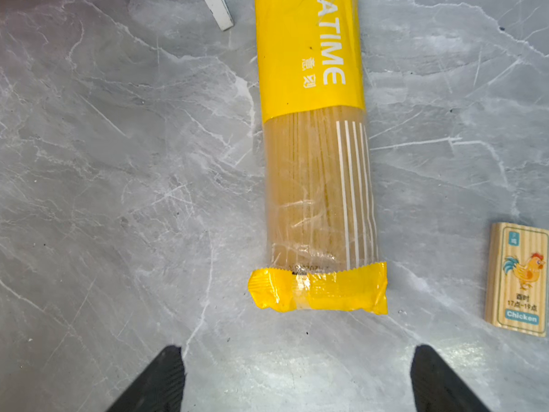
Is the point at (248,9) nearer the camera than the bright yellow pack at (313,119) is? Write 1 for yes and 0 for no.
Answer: 0
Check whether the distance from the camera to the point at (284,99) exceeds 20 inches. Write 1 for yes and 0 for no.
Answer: 0
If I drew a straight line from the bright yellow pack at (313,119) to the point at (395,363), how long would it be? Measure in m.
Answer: 0.161
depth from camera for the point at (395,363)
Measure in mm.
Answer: 202
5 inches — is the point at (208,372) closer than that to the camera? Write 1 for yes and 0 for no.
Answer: 0
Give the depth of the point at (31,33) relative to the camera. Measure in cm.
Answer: 32.1
